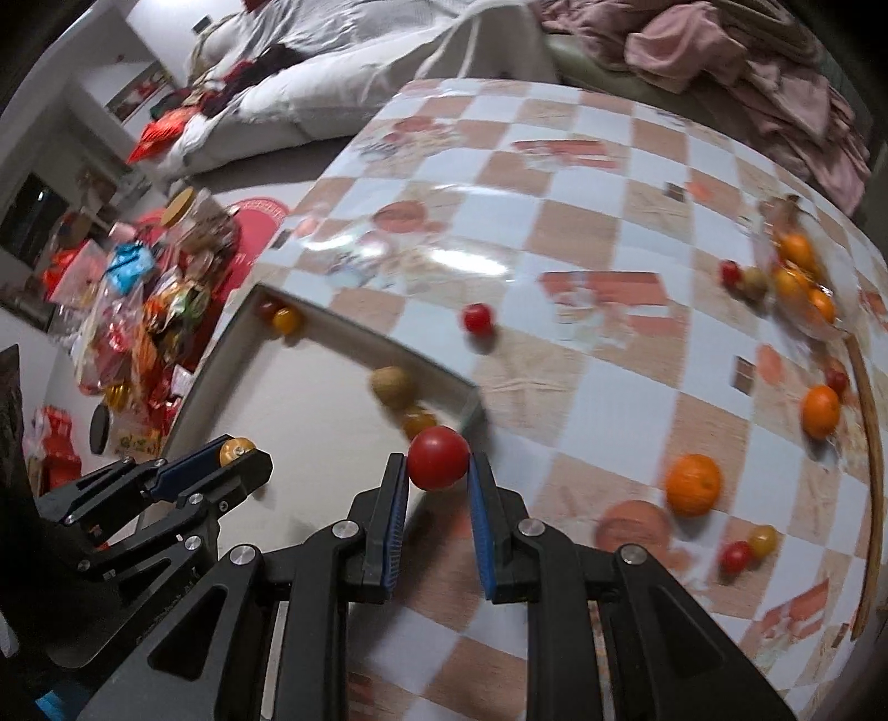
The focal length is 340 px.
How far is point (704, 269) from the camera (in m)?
0.192
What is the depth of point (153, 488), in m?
0.116
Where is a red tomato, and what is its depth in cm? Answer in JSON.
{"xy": [439, 451], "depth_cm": 11.3}
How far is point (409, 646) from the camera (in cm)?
16.6
